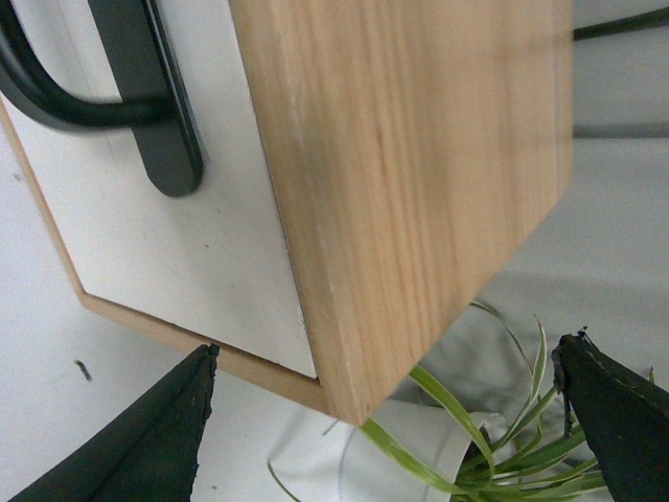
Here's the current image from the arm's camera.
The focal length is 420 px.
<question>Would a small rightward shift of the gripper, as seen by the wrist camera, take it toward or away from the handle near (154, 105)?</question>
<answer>away from</answer>
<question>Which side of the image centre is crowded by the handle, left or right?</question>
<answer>left</answer>
